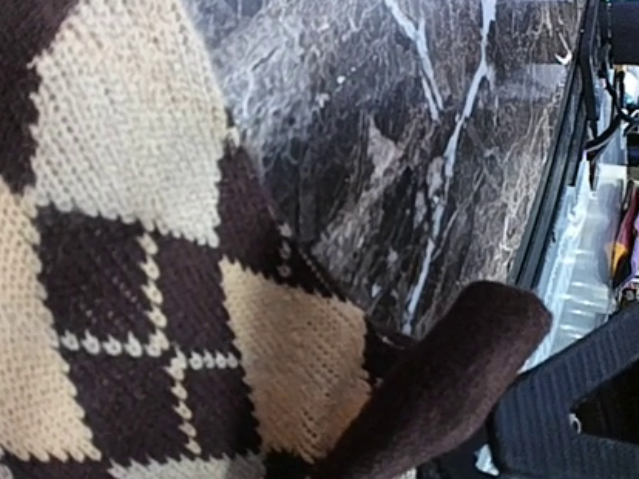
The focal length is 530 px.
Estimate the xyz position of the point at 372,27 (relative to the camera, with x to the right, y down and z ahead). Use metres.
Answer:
(0.014, -0.053, 0.126)

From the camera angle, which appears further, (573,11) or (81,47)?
(573,11)

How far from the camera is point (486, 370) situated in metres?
0.079

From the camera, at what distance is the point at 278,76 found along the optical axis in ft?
0.332

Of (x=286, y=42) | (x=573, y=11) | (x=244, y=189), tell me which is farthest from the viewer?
(x=573, y=11)

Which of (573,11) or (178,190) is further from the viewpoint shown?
(573,11)

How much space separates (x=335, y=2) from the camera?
114 millimetres

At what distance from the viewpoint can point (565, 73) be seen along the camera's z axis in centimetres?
32.3

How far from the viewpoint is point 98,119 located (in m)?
0.058

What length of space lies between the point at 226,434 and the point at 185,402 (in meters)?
0.011

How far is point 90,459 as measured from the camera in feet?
0.204

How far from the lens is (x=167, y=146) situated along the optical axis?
0.220 feet

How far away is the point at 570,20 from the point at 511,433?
1.150 ft

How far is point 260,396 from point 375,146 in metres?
0.073

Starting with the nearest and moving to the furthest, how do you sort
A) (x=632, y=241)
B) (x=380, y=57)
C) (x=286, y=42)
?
(x=286, y=42) < (x=380, y=57) < (x=632, y=241)

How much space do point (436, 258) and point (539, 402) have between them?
0.283ft

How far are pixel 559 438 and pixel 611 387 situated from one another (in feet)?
0.053

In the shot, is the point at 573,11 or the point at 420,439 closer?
the point at 420,439

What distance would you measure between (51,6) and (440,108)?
0.131m

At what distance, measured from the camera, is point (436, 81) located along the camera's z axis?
158mm

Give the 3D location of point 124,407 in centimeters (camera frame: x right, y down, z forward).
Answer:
(-2.6, 2.3, 6.6)

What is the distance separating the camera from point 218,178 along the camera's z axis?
0.075 m

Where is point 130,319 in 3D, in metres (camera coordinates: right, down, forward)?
(-0.025, 0.010, 0.066)
